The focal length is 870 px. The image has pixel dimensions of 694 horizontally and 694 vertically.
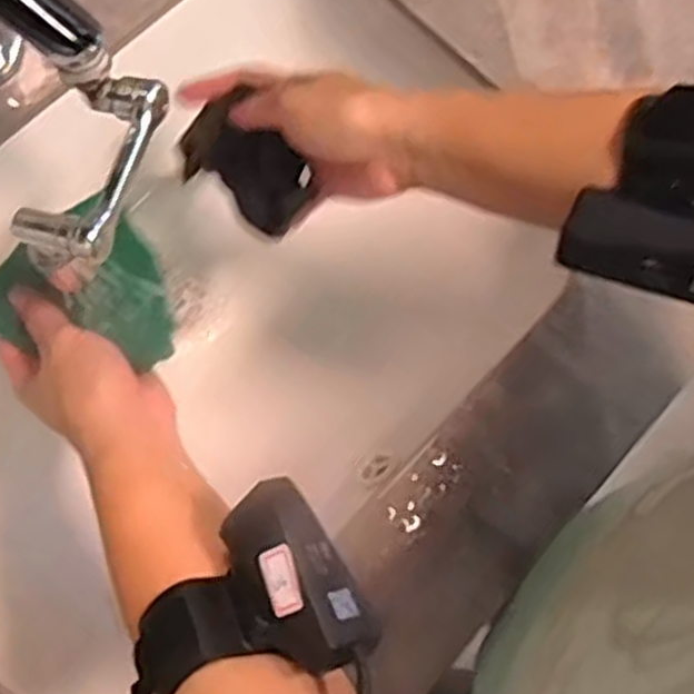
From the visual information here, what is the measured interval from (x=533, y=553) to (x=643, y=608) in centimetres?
17.2

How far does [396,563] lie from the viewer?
1.570 ft

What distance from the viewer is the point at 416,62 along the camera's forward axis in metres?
0.554

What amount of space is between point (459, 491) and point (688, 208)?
203 mm

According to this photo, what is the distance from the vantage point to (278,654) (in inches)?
13.50

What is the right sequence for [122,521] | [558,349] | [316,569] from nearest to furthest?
[316,569]
[122,521]
[558,349]

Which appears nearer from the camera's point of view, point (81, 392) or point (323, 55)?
point (81, 392)

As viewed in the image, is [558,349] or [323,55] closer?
[558,349]

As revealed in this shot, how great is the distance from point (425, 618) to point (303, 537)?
0.513 ft

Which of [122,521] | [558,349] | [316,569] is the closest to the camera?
[316,569]

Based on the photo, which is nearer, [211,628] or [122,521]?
[211,628]

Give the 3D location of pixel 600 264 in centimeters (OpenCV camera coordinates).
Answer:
(9.8, -3.4, 35.5)

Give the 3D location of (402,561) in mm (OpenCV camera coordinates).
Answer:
(27, 112, 479)

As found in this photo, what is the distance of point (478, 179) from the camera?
42.0 centimetres

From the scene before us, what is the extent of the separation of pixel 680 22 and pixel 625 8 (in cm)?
3.4

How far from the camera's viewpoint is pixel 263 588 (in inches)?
13.32

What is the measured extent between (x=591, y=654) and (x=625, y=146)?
197 mm

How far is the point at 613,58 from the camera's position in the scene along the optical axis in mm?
556

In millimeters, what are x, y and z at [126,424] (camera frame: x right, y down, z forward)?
(-105, 37, 407)

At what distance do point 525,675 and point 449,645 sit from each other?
0.346 feet

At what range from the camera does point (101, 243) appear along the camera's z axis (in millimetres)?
375

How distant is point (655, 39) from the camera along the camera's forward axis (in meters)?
0.563

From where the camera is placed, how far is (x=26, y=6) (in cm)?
37.0
